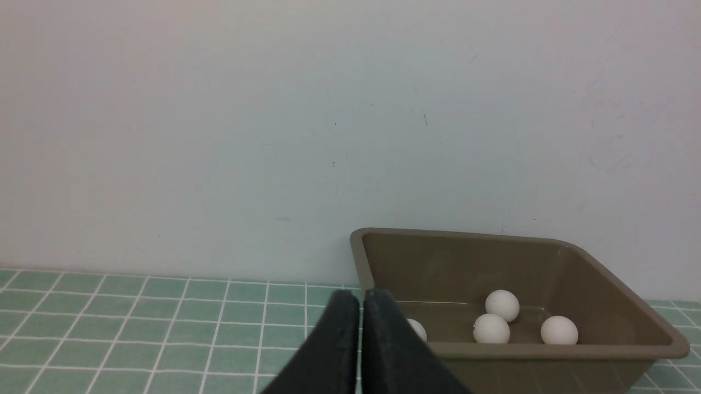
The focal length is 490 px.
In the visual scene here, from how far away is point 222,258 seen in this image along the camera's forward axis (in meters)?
0.625

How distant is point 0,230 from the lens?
1.906ft

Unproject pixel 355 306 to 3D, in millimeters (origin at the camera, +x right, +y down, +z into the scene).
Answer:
(1, 22, 104)

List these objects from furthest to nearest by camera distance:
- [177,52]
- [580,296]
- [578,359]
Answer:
[580,296]
[177,52]
[578,359]

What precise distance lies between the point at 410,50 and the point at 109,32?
31.1 cm

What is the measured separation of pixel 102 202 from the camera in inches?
22.80

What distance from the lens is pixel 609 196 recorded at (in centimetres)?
64.5

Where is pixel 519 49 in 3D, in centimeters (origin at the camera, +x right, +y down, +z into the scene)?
(18.6, -17.1, 55.2)

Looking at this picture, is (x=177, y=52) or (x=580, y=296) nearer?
(x=177, y=52)

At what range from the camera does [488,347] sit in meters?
0.426

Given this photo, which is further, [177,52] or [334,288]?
[334,288]

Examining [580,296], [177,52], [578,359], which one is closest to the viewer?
[578,359]

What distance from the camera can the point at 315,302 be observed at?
0.612 metres

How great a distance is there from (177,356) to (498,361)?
308 mm

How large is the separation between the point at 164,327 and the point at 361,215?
0.259 metres

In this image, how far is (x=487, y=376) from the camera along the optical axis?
0.454m

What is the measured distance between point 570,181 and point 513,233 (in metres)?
0.097

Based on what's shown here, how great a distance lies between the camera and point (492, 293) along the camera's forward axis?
60.8 cm

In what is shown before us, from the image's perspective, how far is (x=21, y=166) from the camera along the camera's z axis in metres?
0.552

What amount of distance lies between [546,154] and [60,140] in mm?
563

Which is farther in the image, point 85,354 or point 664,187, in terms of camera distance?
point 664,187

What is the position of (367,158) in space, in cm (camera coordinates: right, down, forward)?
(1.9, -5.4, 59.0)

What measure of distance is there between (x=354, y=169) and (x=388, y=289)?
15.7cm
